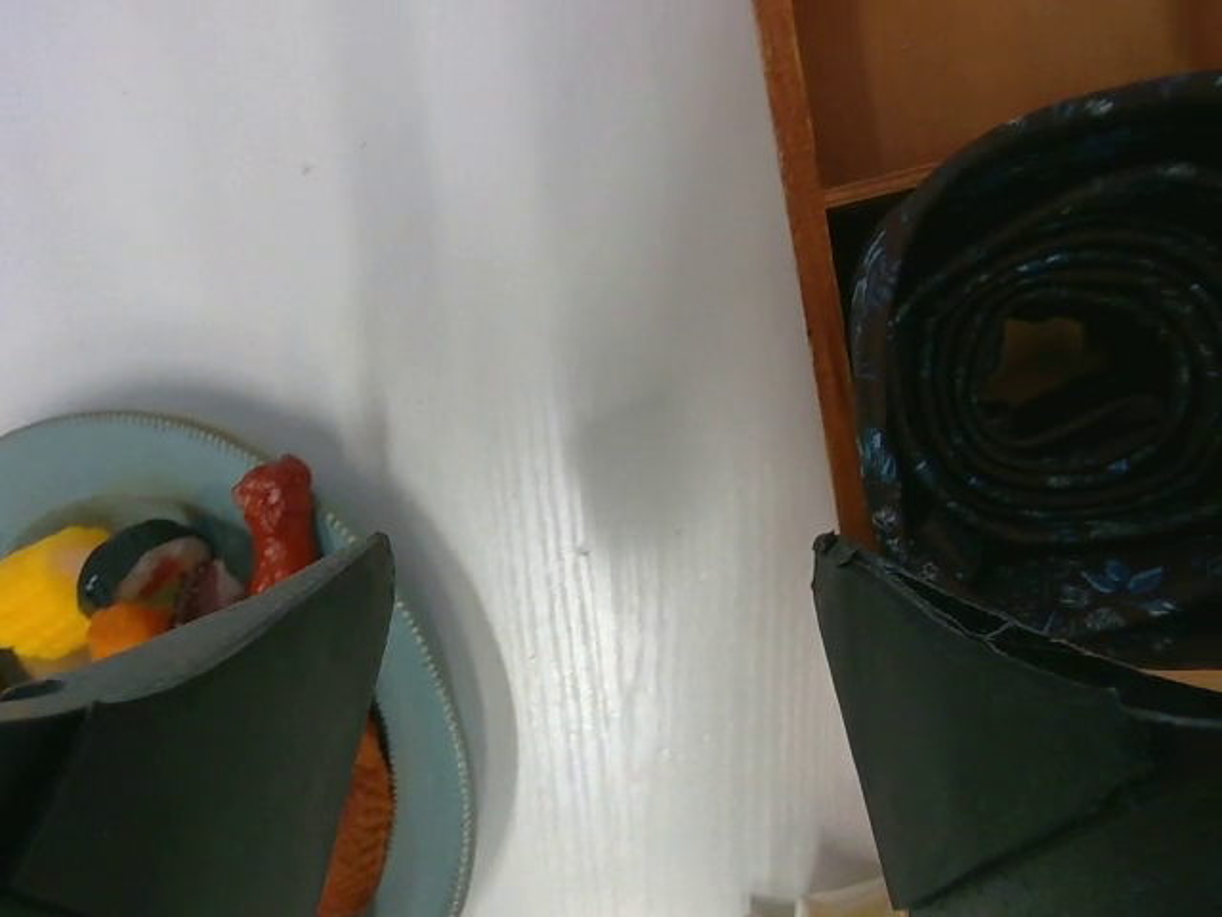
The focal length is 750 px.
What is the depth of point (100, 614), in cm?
19.3
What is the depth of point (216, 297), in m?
0.23
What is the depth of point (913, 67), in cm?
17.2
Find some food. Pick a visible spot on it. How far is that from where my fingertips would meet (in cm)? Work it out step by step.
Where the fingertips would meet: at (601, 545), depth: about 14.9 cm
Food: at (44, 625), depth: about 21.6 cm
Forward = object depth - fingertip depth = 21.6 - 14.9 = 6.7 cm
Right of the fingertips: about -16.4 cm
Down from the fingertips: about 3.1 cm
Distance = sqrt(forward^2 + right^2 + down^2) = sqrt(6.7^2 + (-16.4)^2 + 3.1^2) = 18.0 cm
